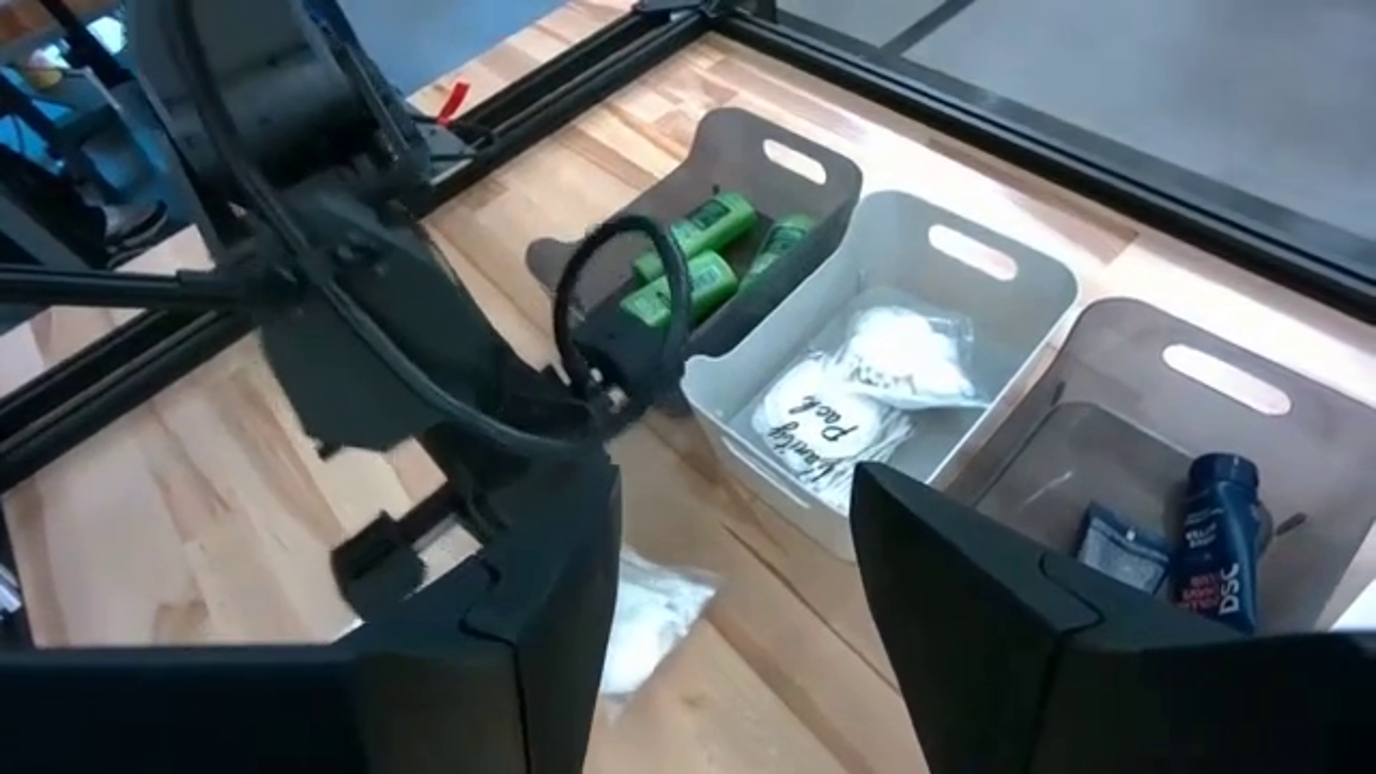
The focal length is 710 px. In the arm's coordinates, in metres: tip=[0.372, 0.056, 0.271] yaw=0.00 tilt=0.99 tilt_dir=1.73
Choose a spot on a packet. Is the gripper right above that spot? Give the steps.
Packet: at (815, 422)
Where the gripper would land: (840, 755)
Offset right in the image ≈ 0.006 m (measured parallel to the ground, though from here the point appears left of the landing spot)
Offset up in the image ≈ 0.168 m
Image right, in the arm's axes = (cos(yaw), sin(yaw)) = (cos(0.00), sin(0.00)) = (1.000, 0.000)
Image up, in the arm's axes = (-sin(yaw), cos(yaw)) = (0.000, 1.000)
Move = offset right × image right + offset up × image up = 0.006 × (1.000, 0.000) + 0.168 × (0.000, 1.000) = (0.006, 0.168) m
Goal = tip + move = (0.372, 0.056) + (0.006, 0.168) = (0.378, 0.224) m
Length of the move = √(0.006² + 0.168²) = 0.168 m
Lined up (within 0.02 m)? 0.168 ≥ 0.02, so no
